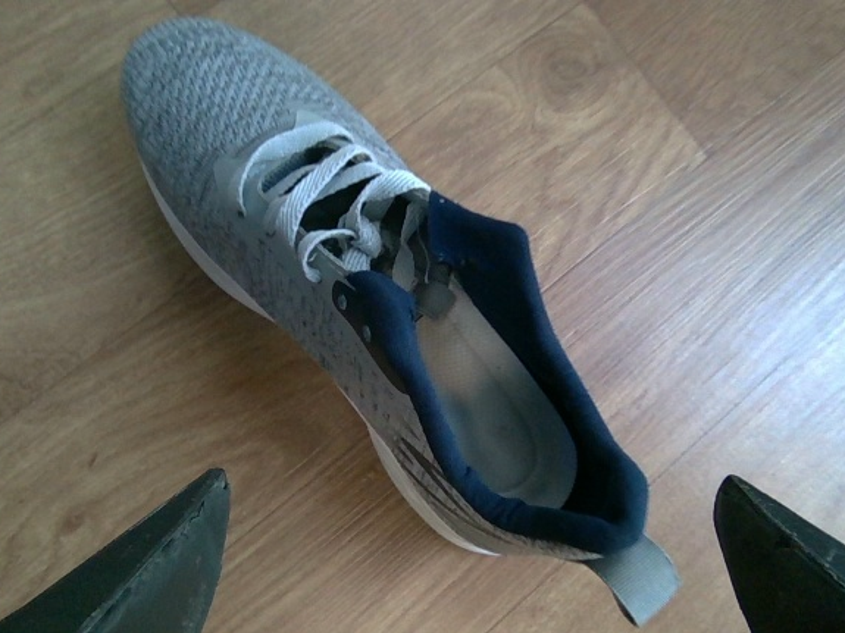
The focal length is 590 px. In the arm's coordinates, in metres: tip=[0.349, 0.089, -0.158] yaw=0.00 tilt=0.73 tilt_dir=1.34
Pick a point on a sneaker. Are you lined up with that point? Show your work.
Sneaker: pixel (397, 294)
Spot straight below the gripper: (365, 475)
Error right in the image: about -0.004 m
Error up in the image: about 0.054 m
Image right, in the arm's axes = (cos(yaw), sin(yaw)) = (cos(0.00), sin(0.00)) = (1.000, 0.000)
Image up, in the arm's axes = (-sin(yaw), cos(yaw)) = (0.000, 1.000)
Move = error right * image right + error up * image up = -0.004 * (1.000, 0.000) + 0.054 * (0.000, 1.000) = (-0.004, 0.054) m
Goal = tip + move = (0.349, 0.089) + (-0.004, 0.054) = (0.345, 0.143) m
Distance to move = sqrt((-0.004)^2 + 0.054^2) = 0.054 m
Lined up (within 0.02 m)? 0.054 >= 0.02, so no
